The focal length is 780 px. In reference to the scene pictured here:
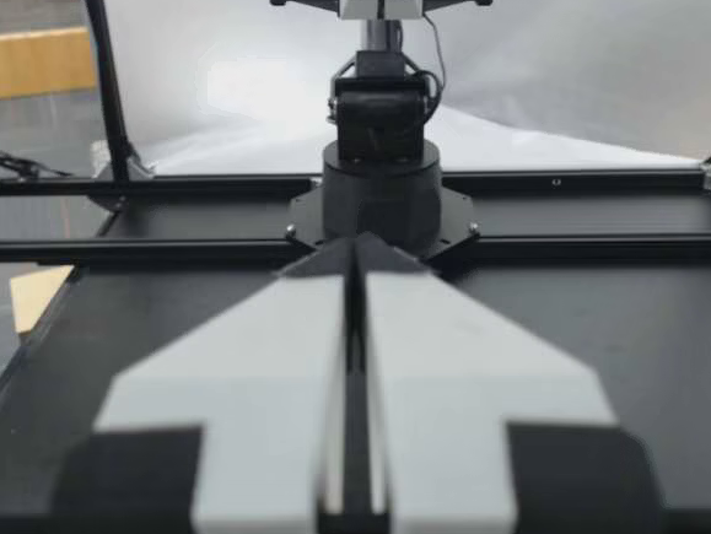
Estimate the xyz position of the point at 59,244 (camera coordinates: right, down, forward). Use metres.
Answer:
(-0.297, -0.022, 0.780)

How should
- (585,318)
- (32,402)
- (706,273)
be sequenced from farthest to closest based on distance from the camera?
(706,273) → (585,318) → (32,402)

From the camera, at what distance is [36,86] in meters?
2.558

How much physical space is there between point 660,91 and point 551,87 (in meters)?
0.139

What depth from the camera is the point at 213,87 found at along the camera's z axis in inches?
40.87

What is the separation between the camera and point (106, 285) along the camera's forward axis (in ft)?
2.421

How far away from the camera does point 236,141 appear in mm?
1083

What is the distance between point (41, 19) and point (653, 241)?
7.909 ft

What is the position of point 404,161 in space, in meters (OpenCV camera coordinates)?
(0.041, -0.089, 0.660)

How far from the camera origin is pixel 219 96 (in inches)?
41.12

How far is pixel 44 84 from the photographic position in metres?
2.561

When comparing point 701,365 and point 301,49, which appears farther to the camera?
point 301,49

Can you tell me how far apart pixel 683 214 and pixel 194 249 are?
1.709 ft

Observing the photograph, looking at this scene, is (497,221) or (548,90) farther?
(548,90)

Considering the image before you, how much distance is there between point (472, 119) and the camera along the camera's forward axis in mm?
1151

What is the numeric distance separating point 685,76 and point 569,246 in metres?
0.413

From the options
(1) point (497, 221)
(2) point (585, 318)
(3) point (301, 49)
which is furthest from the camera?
(3) point (301, 49)

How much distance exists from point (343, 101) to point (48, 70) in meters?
2.232

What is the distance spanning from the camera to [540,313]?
0.678m

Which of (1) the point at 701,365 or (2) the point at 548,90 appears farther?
(2) the point at 548,90

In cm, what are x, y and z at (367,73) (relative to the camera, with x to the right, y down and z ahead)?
(1.0, -15.5, 62.5)

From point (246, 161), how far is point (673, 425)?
641 mm

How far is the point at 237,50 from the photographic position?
1016 millimetres
